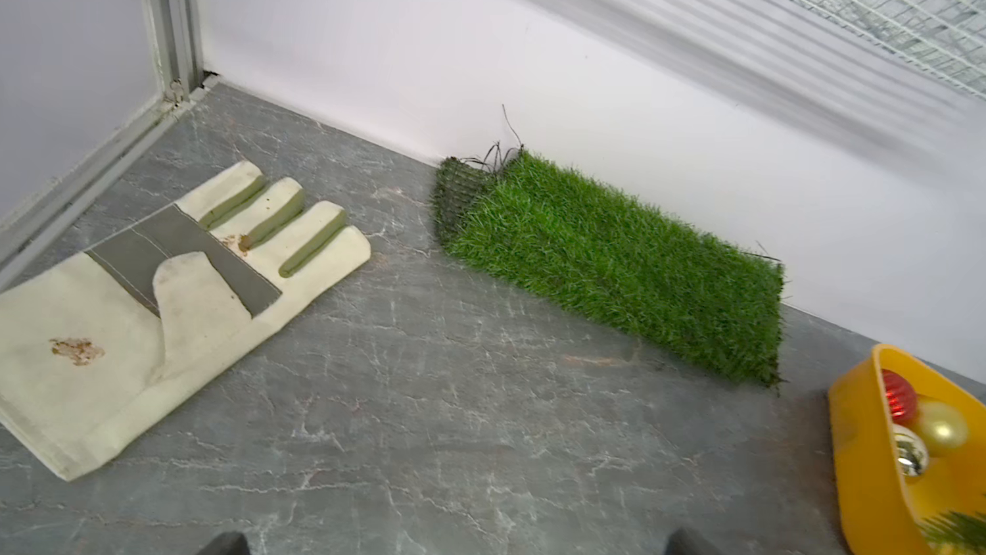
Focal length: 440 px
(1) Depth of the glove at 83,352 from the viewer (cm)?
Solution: It's 27.4 cm away.
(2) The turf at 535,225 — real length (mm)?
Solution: It comes to about 379 mm.
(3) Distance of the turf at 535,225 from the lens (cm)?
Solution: The camera is 40.8 cm from the turf at 535,225.
